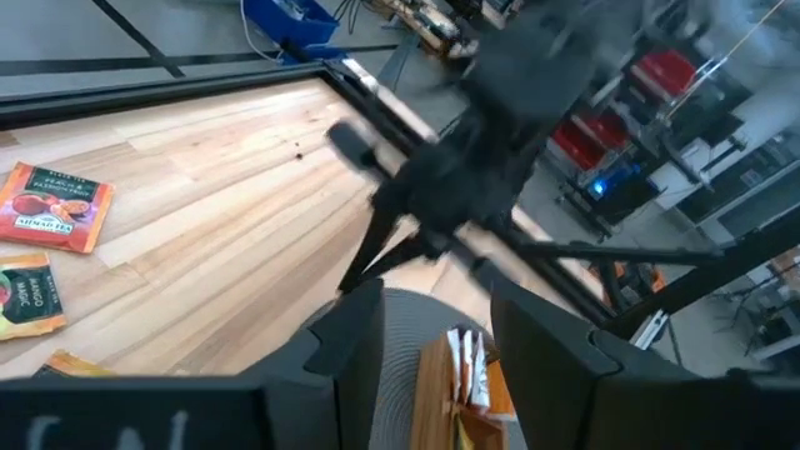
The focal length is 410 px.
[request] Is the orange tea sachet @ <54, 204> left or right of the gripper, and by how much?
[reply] left 28.9 cm
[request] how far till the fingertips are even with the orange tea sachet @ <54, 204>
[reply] 20.9 cm
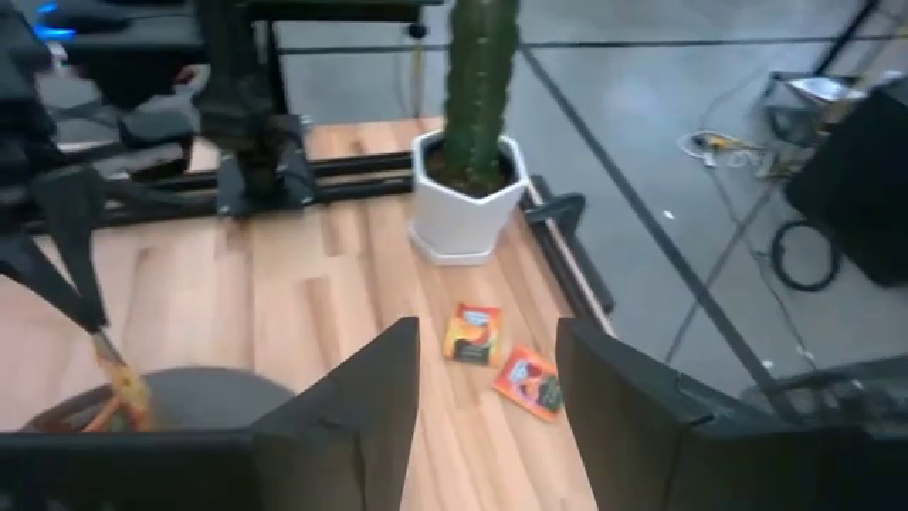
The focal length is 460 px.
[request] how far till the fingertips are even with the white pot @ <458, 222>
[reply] 42.9 cm
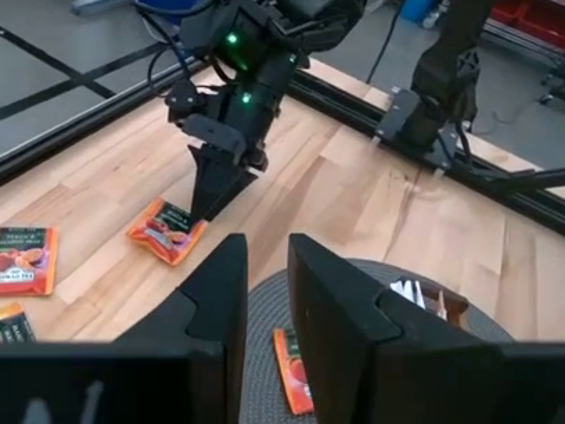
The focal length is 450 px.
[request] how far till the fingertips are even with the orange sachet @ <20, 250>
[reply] 27.3 cm
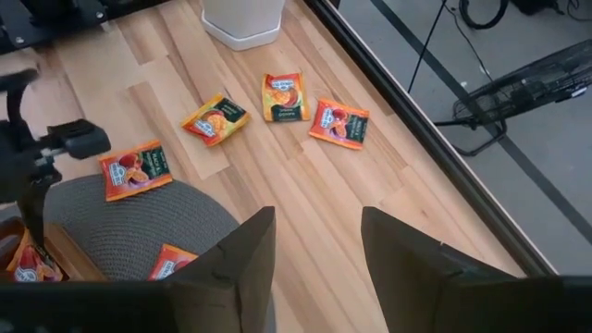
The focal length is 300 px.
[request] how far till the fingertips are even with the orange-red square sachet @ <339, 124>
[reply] 32.7 cm
